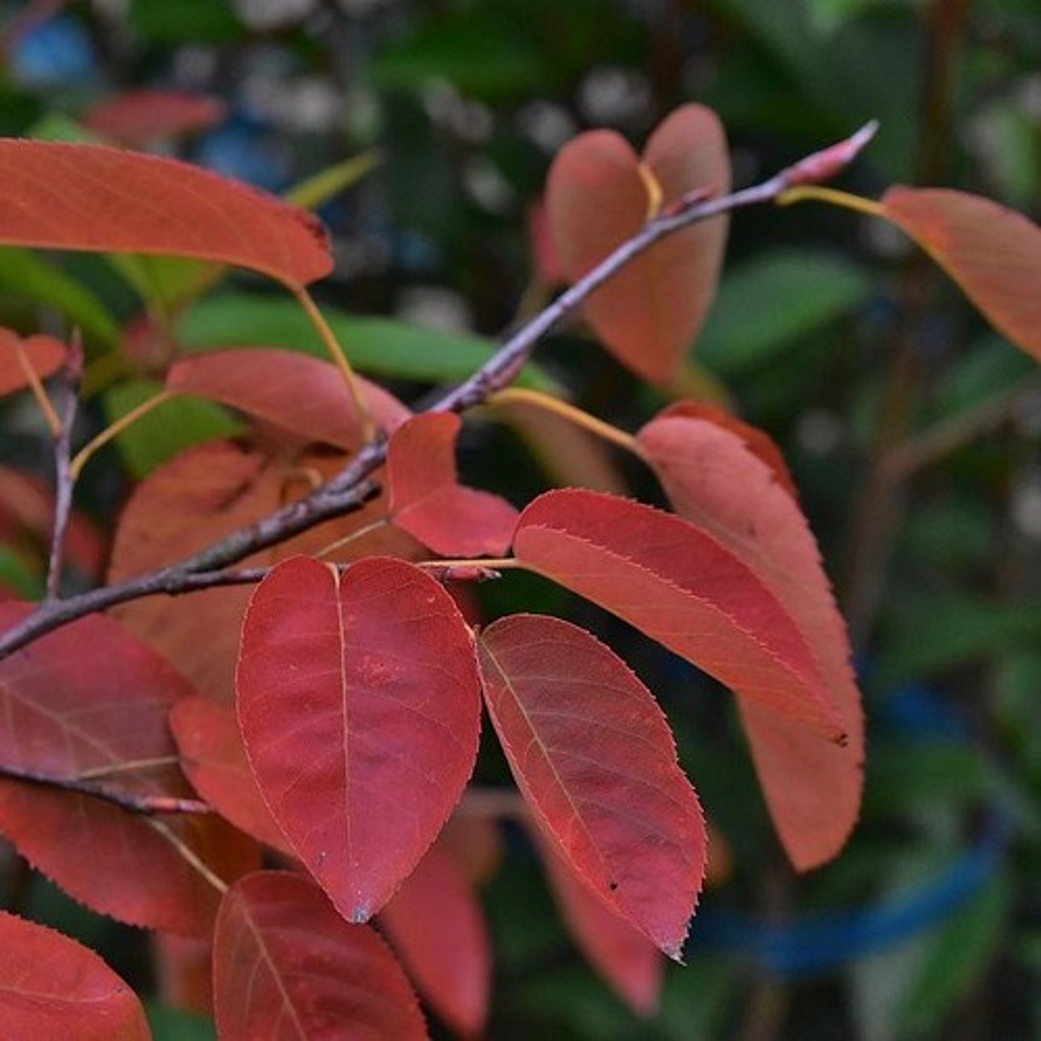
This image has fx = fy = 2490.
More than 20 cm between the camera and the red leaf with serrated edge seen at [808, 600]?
yes
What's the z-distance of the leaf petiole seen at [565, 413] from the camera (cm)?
approximately 34.0 cm
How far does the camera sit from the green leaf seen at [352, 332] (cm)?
approximately 45.9 cm
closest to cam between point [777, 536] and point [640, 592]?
point [640, 592]
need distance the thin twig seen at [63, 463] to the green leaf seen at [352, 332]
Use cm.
approximately 14.6 cm
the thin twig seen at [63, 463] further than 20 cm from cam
yes
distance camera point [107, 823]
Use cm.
approximately 30.3 cm
